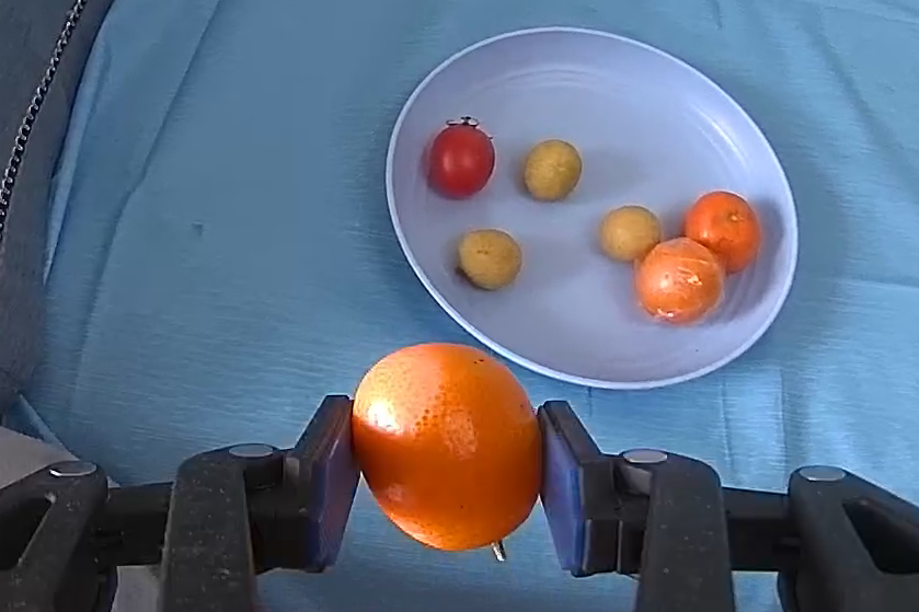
Would the NumPy slice img[:, img.shape[1] // 2:] include the part of the plate located at (648, 101)? Format: JSON

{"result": "yes"}

Sliding the camera sideways to centre the plate located at (648, 101), which way should it move, left or right? Format: JSON

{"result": "right"}

